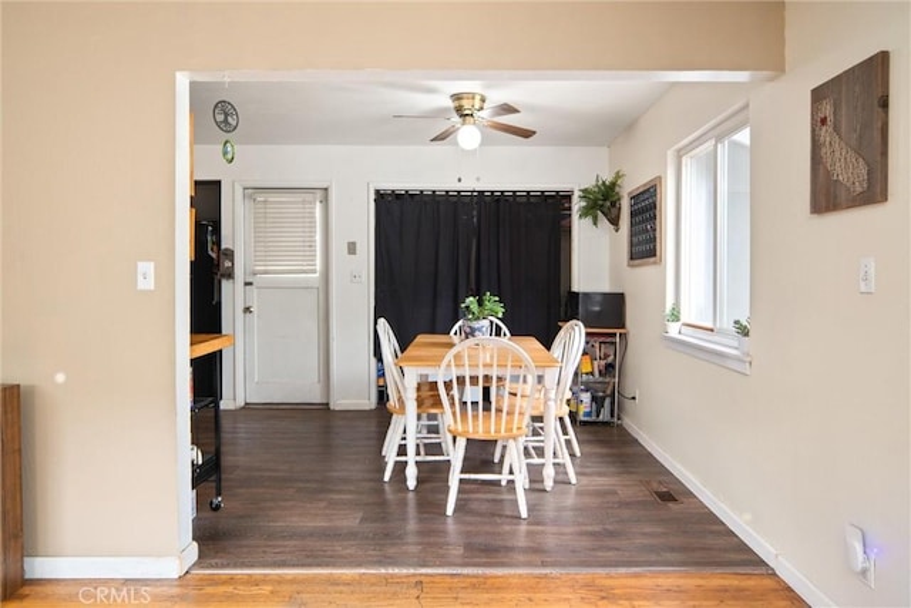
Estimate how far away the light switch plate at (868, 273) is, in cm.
169.9
